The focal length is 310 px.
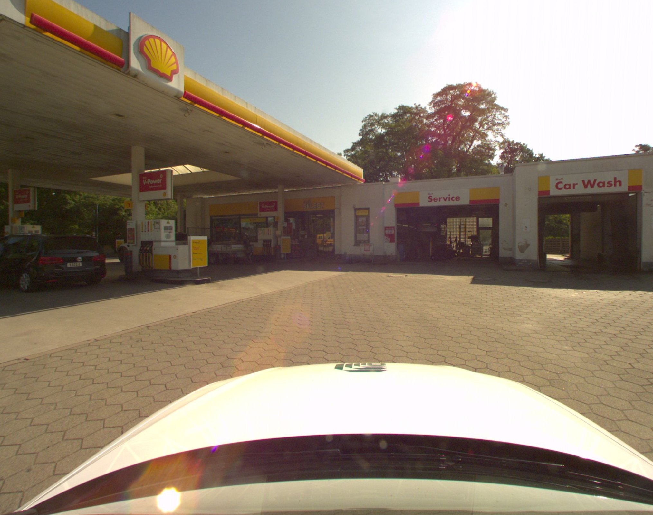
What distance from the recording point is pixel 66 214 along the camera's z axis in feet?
107

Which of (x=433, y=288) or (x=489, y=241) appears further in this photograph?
(x=489, y=241)

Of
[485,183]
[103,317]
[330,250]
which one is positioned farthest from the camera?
[330,250]

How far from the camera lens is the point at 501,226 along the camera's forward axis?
14896 mm

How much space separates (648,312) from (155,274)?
12640 mm

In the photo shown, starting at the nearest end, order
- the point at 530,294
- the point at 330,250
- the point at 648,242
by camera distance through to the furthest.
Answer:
1. the point at 530,294
2. the point at 648,242
3. the point at 330,250

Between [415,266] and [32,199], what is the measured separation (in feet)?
57.6

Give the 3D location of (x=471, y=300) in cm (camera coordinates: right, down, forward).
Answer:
(310, 91, 641)

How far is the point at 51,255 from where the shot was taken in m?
9.33

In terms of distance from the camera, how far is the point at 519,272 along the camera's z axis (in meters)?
10.3

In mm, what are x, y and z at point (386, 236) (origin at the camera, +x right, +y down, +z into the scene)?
(3528, -1203, 17807)

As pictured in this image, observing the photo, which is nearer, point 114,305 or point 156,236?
point 114,305

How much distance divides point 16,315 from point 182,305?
8.78 ft

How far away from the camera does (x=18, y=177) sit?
16.3 meters

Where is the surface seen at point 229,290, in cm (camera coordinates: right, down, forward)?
(-248, 83, 848)

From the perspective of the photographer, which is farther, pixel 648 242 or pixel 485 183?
pixel 485 183

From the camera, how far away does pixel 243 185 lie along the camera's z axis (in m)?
20.6

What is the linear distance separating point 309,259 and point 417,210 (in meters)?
9.30

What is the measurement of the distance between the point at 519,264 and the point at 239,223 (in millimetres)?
17939

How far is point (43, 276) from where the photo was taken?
9.21m

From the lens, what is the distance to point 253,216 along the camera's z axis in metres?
22.5

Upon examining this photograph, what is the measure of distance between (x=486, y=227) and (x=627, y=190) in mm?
11197

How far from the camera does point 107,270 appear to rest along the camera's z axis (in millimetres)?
10468
